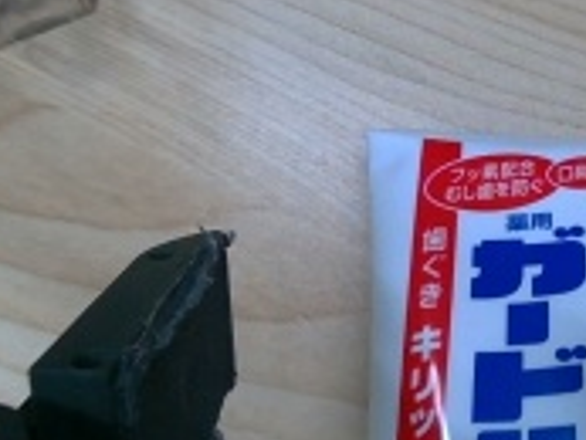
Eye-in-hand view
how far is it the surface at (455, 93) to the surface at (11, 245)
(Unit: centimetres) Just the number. 9.8
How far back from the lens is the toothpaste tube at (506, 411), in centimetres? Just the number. 10.8
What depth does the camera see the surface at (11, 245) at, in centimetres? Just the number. 16.1
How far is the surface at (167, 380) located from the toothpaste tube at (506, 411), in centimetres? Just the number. 5.5
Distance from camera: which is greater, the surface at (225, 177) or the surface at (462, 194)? surface at (225, 177)
